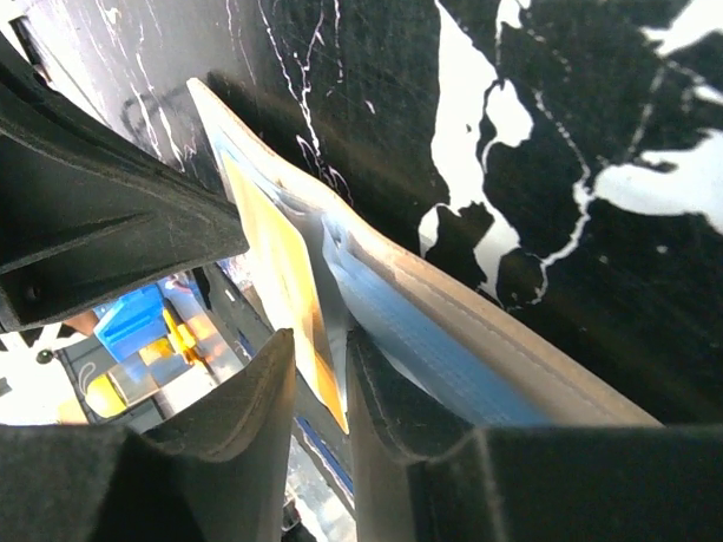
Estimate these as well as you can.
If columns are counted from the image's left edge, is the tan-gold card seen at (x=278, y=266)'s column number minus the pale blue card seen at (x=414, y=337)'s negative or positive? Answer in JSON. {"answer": "negative"}
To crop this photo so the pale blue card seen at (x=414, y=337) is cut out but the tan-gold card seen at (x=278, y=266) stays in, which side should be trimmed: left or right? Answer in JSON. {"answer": "right"}
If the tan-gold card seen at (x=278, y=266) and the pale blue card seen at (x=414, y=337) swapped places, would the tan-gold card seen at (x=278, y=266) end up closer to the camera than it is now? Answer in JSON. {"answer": "yes"}
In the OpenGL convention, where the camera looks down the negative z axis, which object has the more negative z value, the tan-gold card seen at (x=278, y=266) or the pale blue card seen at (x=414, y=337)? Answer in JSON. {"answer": "the tan-gold card"}
